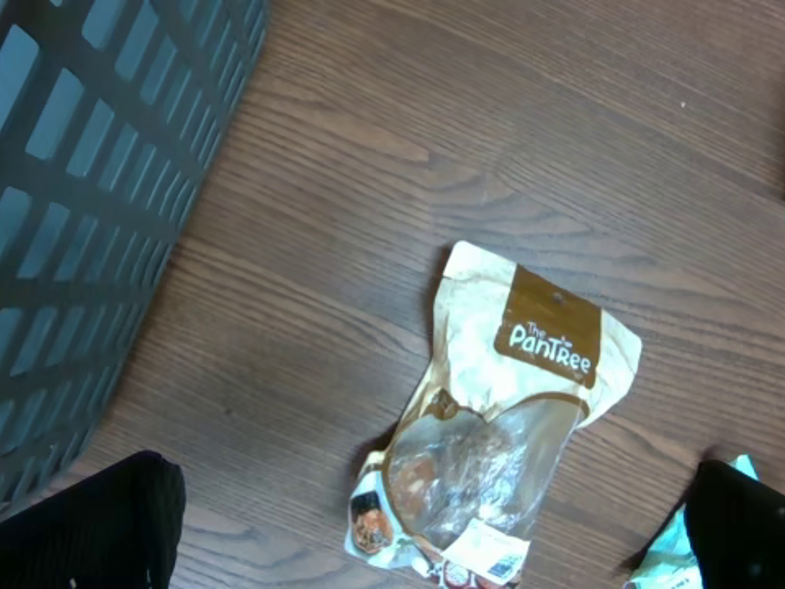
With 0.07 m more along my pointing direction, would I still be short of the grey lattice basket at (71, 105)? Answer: yes
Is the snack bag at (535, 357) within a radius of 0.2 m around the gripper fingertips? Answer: no
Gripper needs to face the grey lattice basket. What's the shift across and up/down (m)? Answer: 0.111 m to the left / 0.053 m up
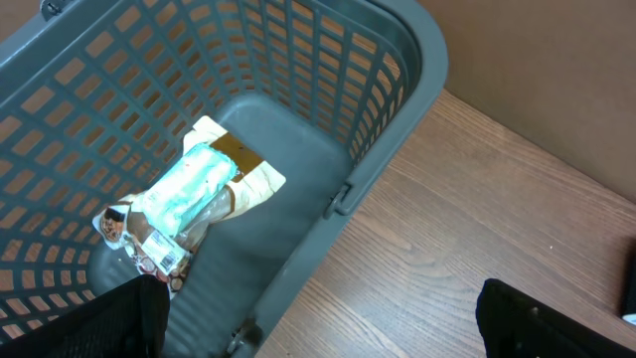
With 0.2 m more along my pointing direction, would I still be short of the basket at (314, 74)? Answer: yes
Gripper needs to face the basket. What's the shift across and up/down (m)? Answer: 0.005 m to the left / 0.017 m up
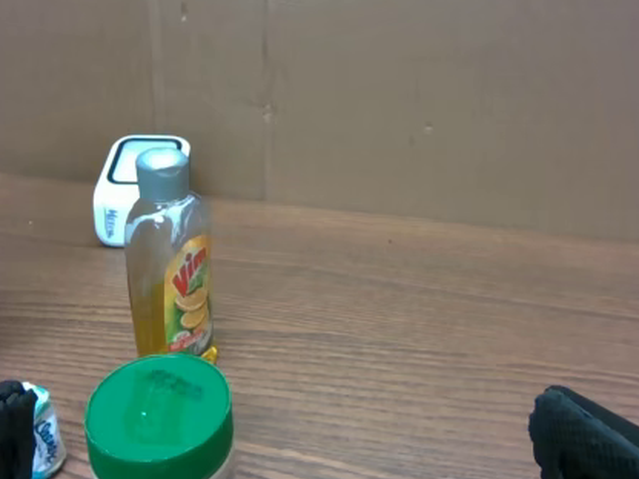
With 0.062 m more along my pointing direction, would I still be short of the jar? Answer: yes
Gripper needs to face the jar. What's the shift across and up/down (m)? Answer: 0.060 m to the left / 0.093 m down
